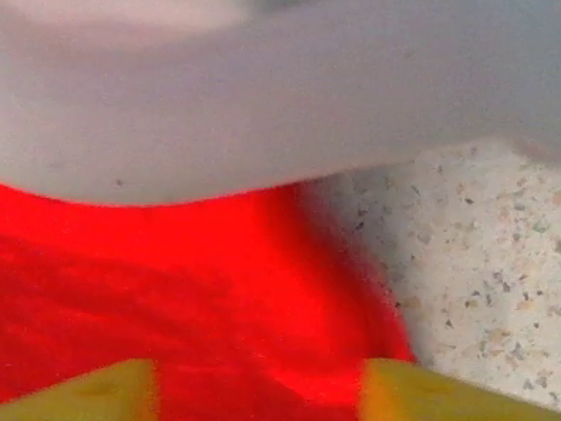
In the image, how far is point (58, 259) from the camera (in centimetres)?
16.4

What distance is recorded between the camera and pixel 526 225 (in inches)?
5.46

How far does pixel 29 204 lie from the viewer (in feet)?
0.535

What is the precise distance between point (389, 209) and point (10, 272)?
0.115 meters

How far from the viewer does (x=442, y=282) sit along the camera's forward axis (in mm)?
144

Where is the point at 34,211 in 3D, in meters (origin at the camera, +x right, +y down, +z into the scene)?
(-0.074, 0.000, 0.163)

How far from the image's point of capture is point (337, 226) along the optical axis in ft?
0.486

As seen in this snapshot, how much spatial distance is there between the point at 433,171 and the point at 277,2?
0.058 meters

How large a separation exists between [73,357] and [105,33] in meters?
0.095

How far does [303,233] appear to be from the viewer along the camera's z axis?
0.148 metres

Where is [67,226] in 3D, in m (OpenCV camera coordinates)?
(-0.063, 0.005, 0.161)

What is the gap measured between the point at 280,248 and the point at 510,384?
0.066 metres

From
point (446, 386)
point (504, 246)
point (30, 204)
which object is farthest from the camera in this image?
point (30, 204)

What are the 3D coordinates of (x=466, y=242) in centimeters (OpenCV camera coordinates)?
(4.6, 0.8, 14.2)

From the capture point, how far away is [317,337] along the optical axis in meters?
0.148

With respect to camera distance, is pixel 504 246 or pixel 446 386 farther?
pixel 504 246

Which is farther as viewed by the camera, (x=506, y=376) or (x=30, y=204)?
(x=30, y=204)

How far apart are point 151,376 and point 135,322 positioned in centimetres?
7.6

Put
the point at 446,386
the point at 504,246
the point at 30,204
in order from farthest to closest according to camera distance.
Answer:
the point at 30,204, the point at 504,246, the point at 446,386

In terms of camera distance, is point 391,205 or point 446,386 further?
point 391,205

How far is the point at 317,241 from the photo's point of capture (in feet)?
0.485

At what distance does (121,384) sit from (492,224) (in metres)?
0.098

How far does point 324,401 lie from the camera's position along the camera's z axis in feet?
0.491
